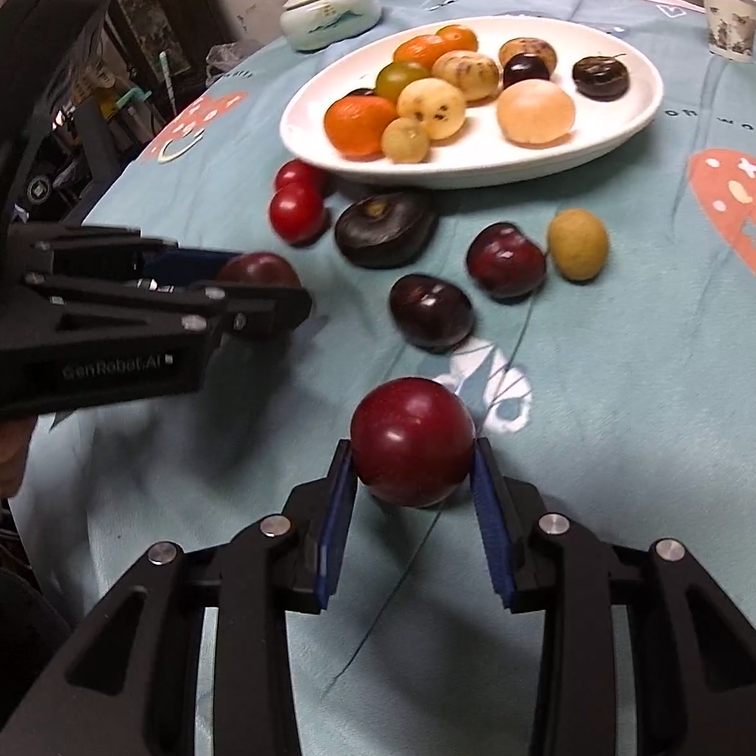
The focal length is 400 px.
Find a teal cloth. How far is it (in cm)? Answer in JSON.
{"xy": [651, 396], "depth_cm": 12.5}
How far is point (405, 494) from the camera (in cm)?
10.6
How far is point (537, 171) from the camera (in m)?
0.159
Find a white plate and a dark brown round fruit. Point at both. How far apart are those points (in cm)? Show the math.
White plate: at (605, 121), depth ≈ 18.9 cm
Dark brown round fruit: at (383, 231), depth ≈ 16.7 cm
Gap in the image plane ≈ 15.4 cm
Depth gap = 18.9 - 16.7 = 2.2 cm
Distance = √(gap in the image plane² + depth gap²) = √(15.4² + 2.2²) = 15.6 cm
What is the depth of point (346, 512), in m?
0.100
